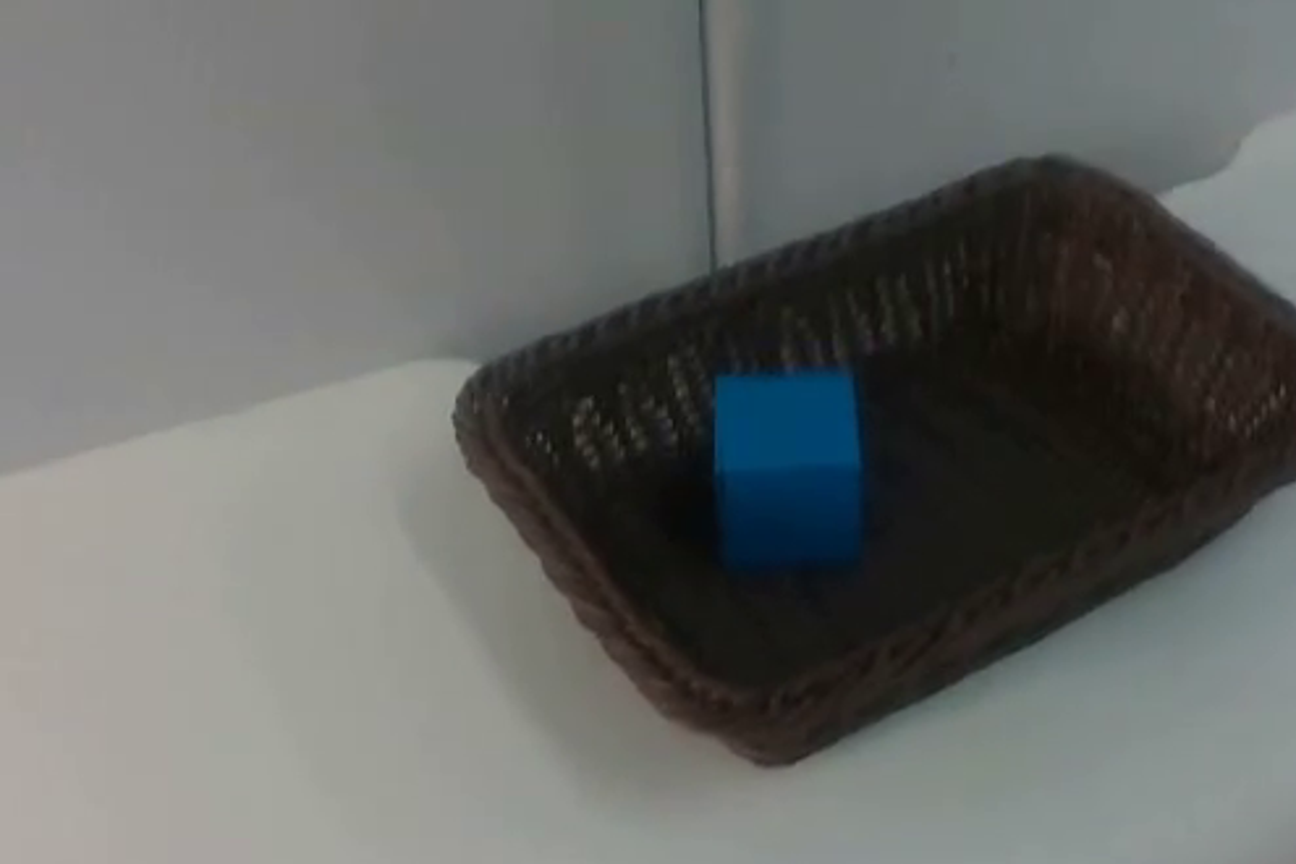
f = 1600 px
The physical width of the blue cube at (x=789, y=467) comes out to 2.0 inches.
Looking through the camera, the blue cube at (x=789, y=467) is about 21.3 inches away.
